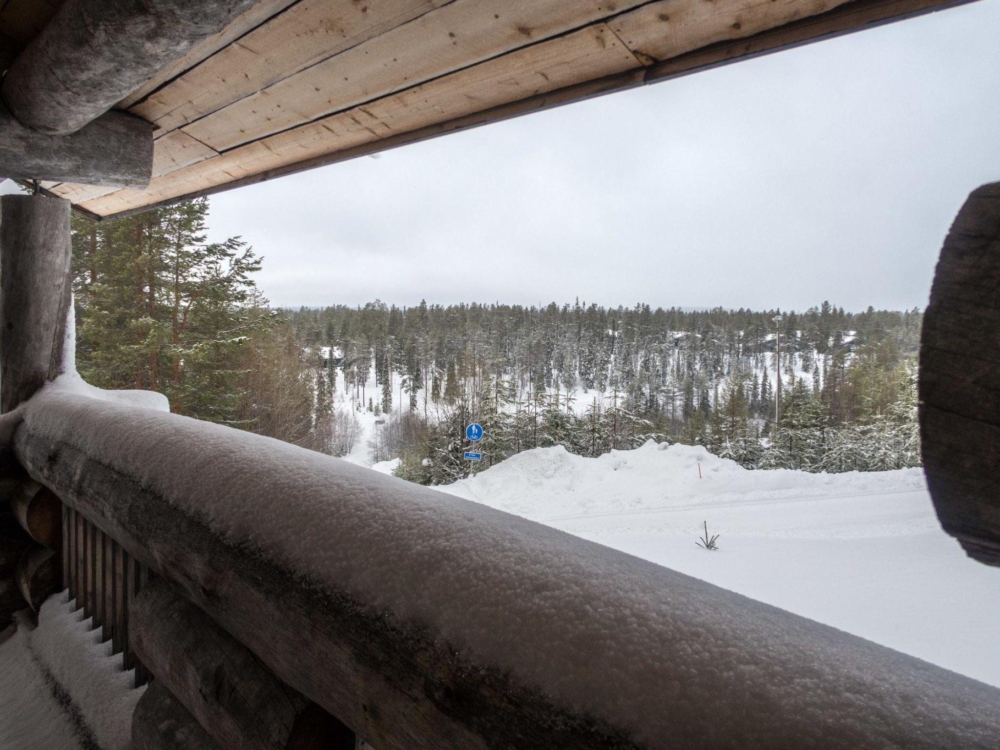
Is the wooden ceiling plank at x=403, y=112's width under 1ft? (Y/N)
Y
